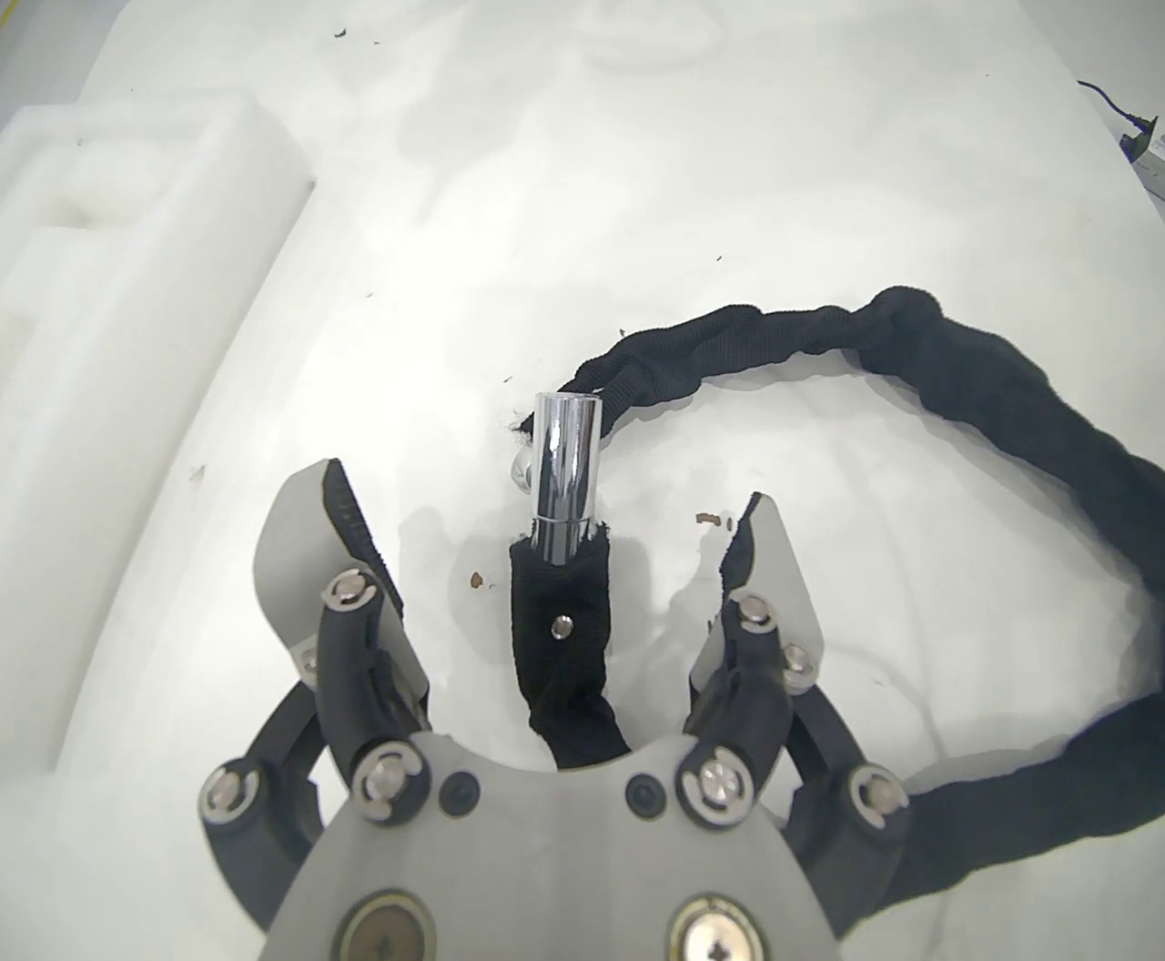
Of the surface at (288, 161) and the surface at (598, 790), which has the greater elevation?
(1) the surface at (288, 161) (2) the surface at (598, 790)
2
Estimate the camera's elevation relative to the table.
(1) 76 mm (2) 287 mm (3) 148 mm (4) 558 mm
3
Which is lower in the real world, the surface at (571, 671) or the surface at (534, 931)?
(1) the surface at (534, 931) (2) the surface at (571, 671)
2
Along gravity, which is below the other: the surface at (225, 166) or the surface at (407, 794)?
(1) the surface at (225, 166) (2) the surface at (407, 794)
1
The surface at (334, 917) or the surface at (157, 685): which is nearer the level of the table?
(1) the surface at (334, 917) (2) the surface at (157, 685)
2
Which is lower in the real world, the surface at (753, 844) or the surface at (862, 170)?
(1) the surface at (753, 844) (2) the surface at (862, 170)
2
